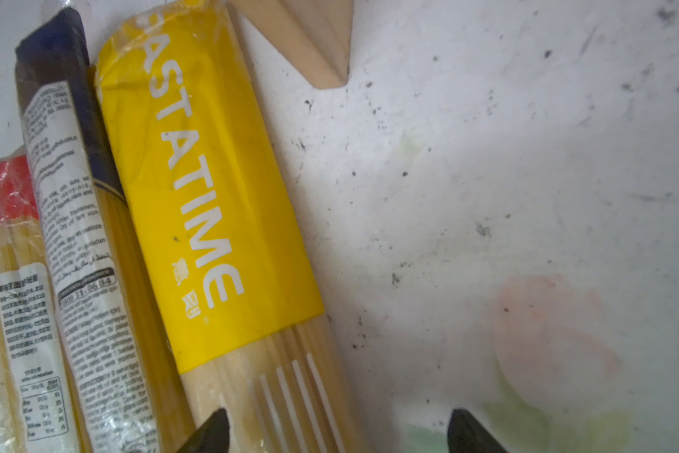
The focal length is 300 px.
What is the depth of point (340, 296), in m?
0.125
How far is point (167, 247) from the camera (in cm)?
11.7
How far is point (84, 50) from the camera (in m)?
0.150
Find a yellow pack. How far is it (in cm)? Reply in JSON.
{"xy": [216, 225], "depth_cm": 10.9}
